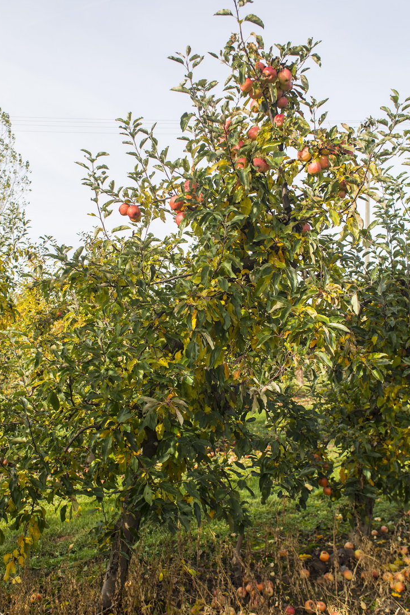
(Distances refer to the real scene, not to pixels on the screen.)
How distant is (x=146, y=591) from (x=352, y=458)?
1.53 metres

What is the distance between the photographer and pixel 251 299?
2426mm

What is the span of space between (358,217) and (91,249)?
54.2 inches

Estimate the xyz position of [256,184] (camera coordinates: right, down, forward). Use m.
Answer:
(0.23, -0.56, 2.18)

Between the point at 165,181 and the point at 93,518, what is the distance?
127 inches

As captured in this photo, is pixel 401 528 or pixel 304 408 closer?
pixel 304 408

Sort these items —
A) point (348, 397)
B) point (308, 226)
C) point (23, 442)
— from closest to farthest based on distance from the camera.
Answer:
point (23, 442) → point (308, 226) → point (348, 397)

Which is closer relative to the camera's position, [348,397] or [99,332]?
[99,332]

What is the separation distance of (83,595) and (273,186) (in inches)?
92.0

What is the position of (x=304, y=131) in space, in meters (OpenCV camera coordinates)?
(0.46, -0.82, 2.25)

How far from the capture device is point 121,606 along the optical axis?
8.52 feet

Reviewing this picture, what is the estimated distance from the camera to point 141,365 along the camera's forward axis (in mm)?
1967

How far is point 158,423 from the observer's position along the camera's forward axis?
2209 millimetres

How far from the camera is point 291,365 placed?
2.48 m

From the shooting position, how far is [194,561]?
10.8 feet

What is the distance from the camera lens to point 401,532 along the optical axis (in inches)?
150

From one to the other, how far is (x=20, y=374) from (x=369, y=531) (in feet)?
8.74

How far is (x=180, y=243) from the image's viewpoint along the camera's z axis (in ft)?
8.49

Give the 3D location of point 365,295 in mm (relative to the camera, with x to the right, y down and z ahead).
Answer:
(968, -74, 2868)

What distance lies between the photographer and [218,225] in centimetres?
205

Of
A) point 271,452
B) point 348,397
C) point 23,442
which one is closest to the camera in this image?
point 23,442

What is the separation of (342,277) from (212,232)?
0.79 meters
